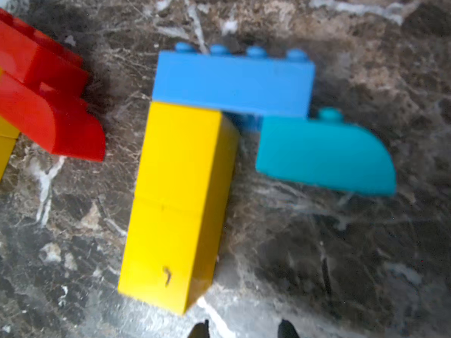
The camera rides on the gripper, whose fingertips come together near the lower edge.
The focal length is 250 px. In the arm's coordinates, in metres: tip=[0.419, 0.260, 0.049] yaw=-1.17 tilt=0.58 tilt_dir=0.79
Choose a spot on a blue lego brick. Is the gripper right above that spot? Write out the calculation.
Blue lego brick: at (329, 153)
Going straight down, the gripper lands at: (255, 303)
Gap right in the image: about 0.032 m
Gap up in the image: about 0.062 m
Image right, in the arm's axes = (cos(yaw), sin(yaw)) = (cos(-1.17), sin(-1.17)) = (0.390, -0.921)
Image up, in the arm's axes = (-sin(yaw), cos(yaw)) = (0.921, 0.390)
Move = gap right * image right + gap up * image up = 0.032 * (0.390, -0.921) + 0.062 * (0.921, 0.390) = (0.070, -0.005) m
Goal = tip + move = (0.419, 0.260) + (0.070, -0.005) = (0.489, 0.255) m
Length of the move = sqrt(0.070^2 + (-0.005)^2) = 0.070 m
Lined up (within 0.02 m)? 0.070 >= 0.02, so no
